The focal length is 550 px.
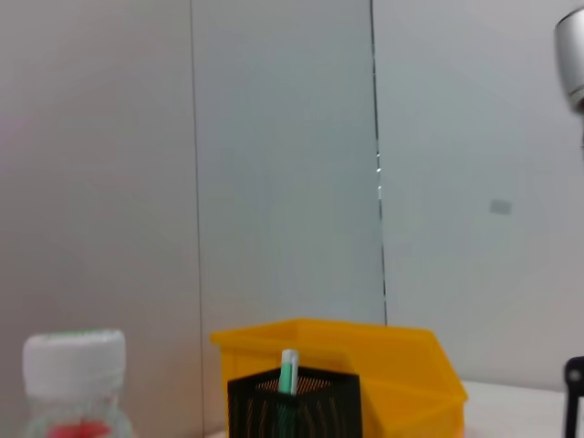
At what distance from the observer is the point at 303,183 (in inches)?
31.85

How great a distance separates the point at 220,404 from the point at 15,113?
385 mm

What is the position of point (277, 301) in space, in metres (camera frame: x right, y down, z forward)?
(-0.011, 0.109, 0.748)

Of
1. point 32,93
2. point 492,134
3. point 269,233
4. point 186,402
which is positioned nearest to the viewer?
point 32,93

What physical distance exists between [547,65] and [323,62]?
0.33 meters

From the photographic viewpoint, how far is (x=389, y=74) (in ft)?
3.15

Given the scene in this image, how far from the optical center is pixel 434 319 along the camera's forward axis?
89.3cm

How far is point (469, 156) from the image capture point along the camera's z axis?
34.26 inches

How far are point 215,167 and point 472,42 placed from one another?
1.558 feet

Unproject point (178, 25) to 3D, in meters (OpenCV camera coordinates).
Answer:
(-0.126, -0.230, 0.656)

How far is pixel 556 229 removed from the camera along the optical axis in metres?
0.79

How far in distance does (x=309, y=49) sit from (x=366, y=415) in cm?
57.8

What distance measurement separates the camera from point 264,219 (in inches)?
29.15

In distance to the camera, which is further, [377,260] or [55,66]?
[377,260]

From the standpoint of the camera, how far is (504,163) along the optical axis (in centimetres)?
83.8

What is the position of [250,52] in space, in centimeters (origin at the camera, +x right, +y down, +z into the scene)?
(-4.7, -22.6, 74.7)

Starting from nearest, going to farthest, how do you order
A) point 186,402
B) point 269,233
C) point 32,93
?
point 32,93 < point 186,402 < point 269,233

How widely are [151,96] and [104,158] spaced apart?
9.8 cm

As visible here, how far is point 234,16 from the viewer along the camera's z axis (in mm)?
730

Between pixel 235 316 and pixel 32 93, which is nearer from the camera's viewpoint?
pixel 32 93

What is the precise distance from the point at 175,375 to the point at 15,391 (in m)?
0.17

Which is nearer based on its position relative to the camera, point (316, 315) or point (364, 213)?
point (316, 315)

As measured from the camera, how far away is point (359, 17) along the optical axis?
960 millimetres
